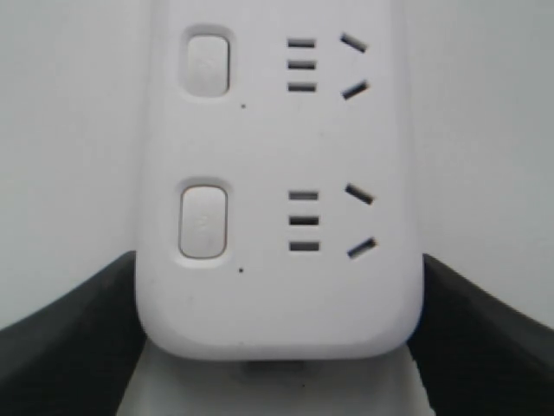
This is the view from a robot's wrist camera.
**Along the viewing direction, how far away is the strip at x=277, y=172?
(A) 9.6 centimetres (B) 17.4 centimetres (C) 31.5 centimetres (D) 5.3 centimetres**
A

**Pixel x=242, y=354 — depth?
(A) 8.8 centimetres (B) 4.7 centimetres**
A

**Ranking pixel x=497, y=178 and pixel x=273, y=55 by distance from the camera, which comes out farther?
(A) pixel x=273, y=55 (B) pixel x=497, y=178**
B

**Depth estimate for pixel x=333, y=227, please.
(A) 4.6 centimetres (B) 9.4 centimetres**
B

